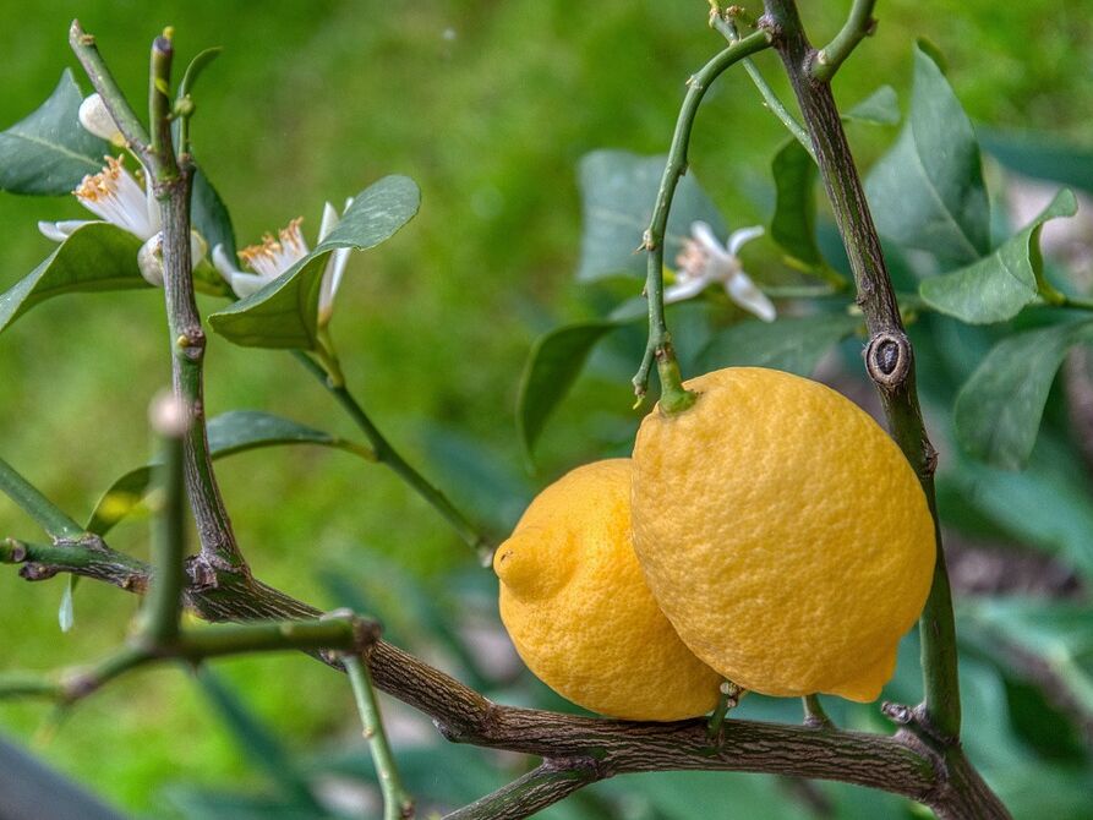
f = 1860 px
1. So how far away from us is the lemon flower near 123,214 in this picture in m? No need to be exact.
From the lens, the lemon flower near 123,214 is about 0.48 metres away.
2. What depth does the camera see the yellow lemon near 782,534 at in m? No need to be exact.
Along the camera's viewing axis, the yellow lemon near 782,534 is 0.39 metres out.
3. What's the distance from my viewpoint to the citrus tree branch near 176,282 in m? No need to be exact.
Measured from the camera, the citrus tree branch near 176,282 is 0.41 metres away.
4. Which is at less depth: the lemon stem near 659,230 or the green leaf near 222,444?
Measured from the camera, the closer of the lemon stem near 659,230 and the green leaf near 222,444 is the lemon stem.
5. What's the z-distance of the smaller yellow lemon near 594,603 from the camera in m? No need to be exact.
The distance between the camera and the smaller yellow lemon near 594,603 comes out to 0.42 metres.
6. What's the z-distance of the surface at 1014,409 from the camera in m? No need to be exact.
Looking through the camera, the surface at 1014,409 is about 0.52 metres away.
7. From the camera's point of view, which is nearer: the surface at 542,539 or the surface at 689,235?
For the surface at 542,539 versus the surface at 689,235, closer to the camera is the surface at 542,539.
